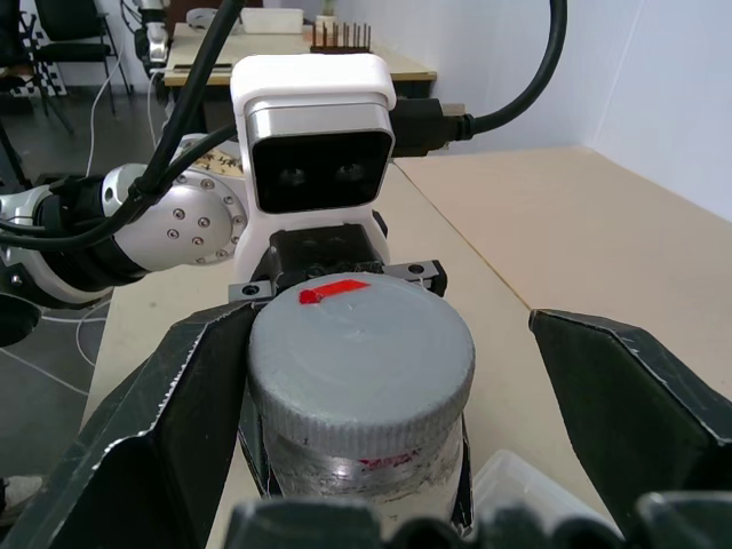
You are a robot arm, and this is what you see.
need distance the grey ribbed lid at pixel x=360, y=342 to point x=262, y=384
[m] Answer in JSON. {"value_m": 0.021}
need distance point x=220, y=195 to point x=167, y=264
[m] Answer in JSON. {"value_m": 0.054}
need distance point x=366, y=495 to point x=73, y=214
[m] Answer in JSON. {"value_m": 0.228}
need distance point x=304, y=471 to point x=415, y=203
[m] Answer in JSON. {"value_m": 0.580}
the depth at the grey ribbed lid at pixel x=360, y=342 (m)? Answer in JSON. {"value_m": 0.092}
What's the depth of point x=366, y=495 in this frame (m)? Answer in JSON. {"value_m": 0.085}
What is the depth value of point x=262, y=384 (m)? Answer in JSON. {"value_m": 0.083}
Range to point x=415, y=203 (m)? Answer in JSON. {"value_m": 0.642}
